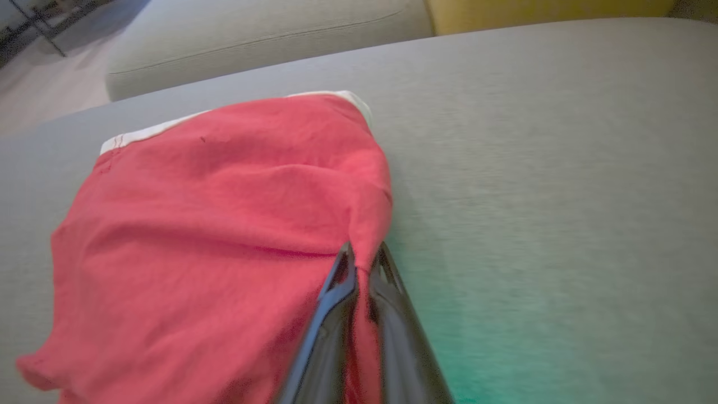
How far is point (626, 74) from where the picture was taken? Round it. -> 7 in
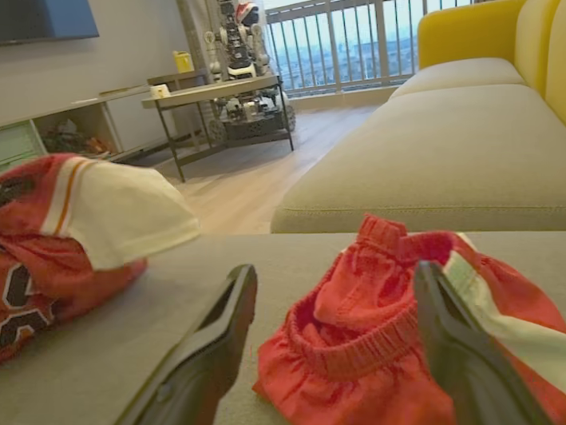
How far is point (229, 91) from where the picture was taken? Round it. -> 89 in
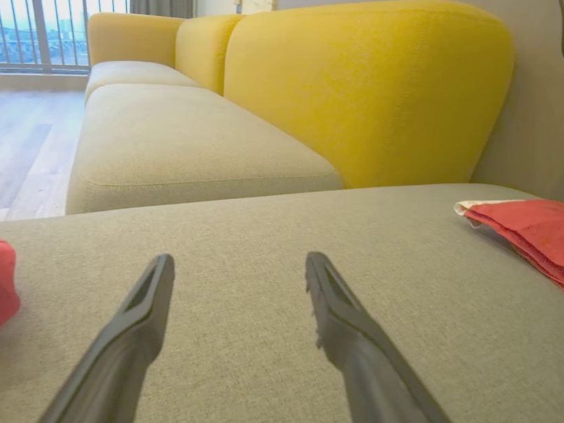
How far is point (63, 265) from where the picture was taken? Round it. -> 11 in
